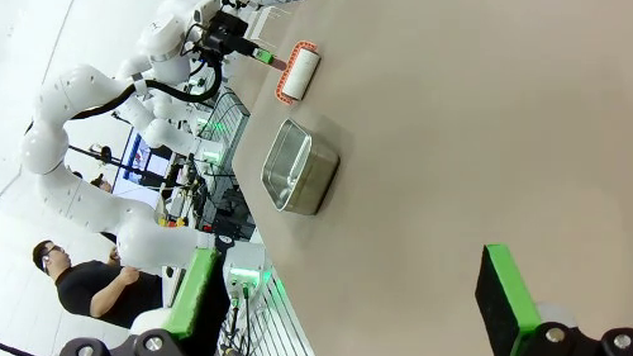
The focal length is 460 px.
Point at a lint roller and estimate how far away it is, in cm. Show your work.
Pixel: (296, 71)
Opposite edges: (285, 103), (311, 42)
Span in pixels = sqrt((311 - 285)^2 + (103 - 42)^2) = 66 px
Physical span ≈ 13.7 cm
Depth = focal length * physical span / span in pixels = 460 * 13.7 / 66 = 95.5 cm
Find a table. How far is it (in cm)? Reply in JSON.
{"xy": [522, 79], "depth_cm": 42.6}
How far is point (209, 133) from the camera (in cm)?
262.2
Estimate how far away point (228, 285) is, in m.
1.13
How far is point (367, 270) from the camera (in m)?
0.53
